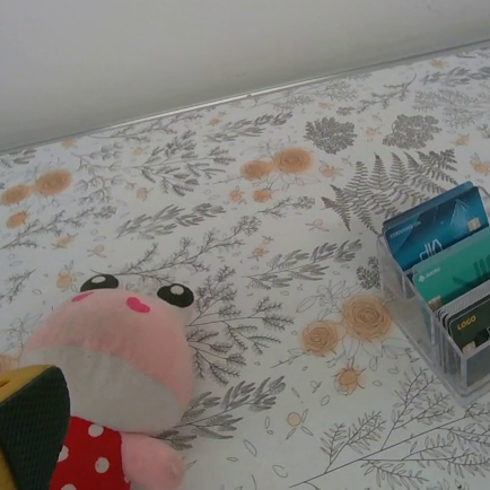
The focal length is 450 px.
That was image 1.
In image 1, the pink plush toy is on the left.
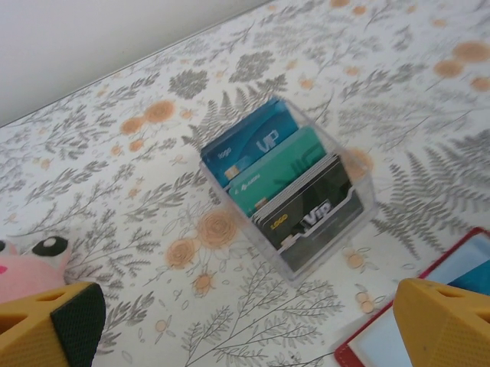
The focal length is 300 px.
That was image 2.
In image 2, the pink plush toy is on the left.
